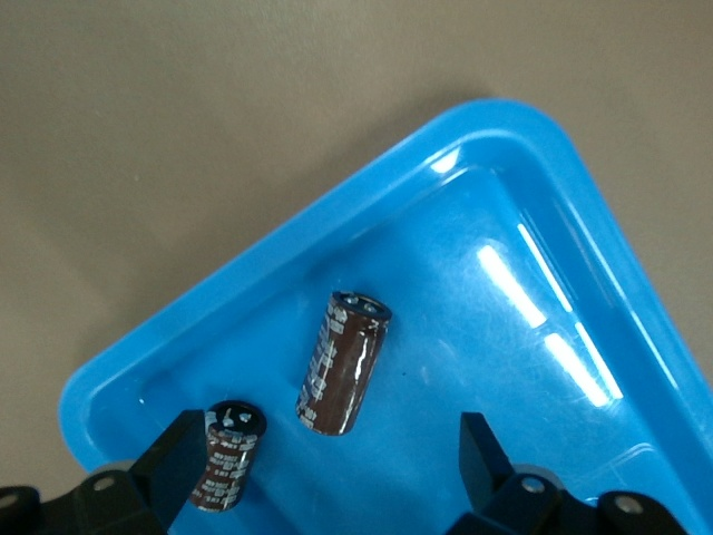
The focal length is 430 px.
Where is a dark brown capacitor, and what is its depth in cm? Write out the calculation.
Position in the image: (354, 323)
Edge pixels: (312, 354), (371, 373)
Apparent size = sqrt((371 - 312)**2 + (373 - 354)**2) = 62 px
Physical size ~ 2.8 cm
Depth = focal length * physical size / apparent size = 430 * 2.8 / 62 = 19.4 cm
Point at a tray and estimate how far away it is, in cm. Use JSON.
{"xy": [530, 322], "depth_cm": 20.8}
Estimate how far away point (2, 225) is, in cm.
21.5
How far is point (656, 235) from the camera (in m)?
0.20
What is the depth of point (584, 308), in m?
0.20
